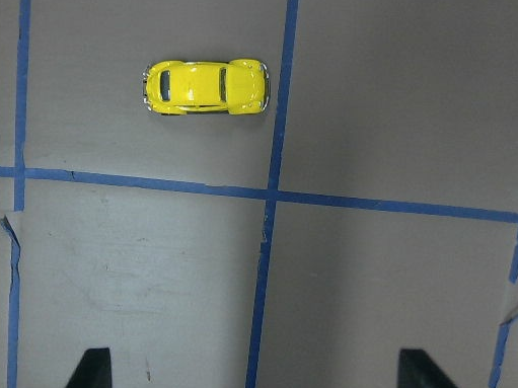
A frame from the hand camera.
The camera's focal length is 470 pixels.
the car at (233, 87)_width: 44 mm
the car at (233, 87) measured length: 111 mm
